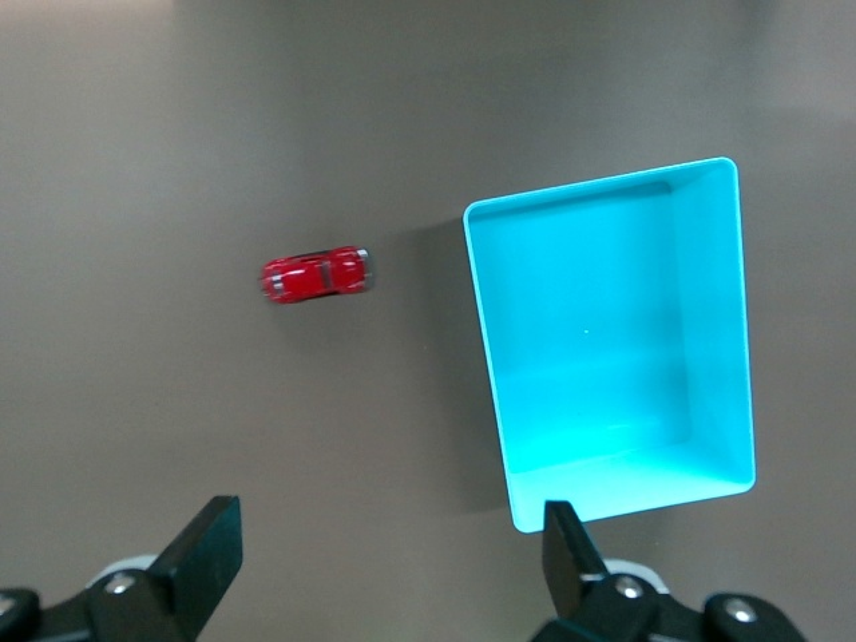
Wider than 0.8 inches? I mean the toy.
yes
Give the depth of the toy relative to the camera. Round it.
Around 18 inches.
